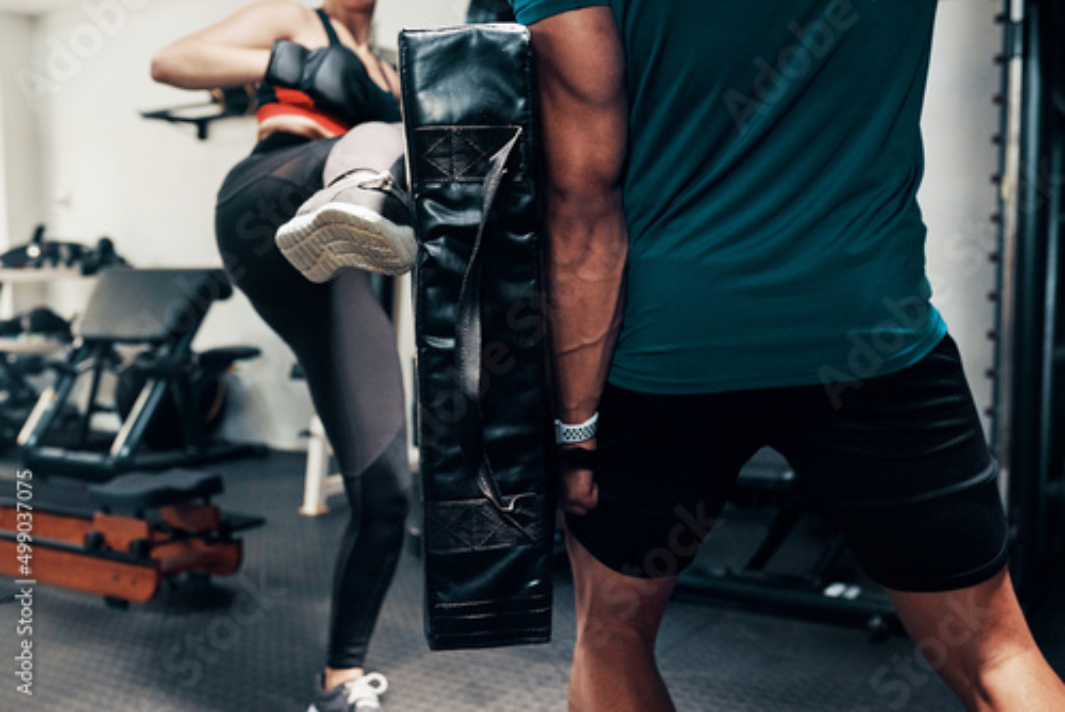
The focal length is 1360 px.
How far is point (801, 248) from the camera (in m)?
1.490
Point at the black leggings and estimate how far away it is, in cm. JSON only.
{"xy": [331, 369], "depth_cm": 235.7}
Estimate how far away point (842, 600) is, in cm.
307.2
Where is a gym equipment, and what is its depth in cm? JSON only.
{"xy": [478, 335], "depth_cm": 148.0}
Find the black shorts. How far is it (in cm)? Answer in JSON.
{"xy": [836, 461], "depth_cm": 151.6}
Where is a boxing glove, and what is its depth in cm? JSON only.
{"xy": [331, 82], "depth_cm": 229.5}
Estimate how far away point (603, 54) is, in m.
1.469
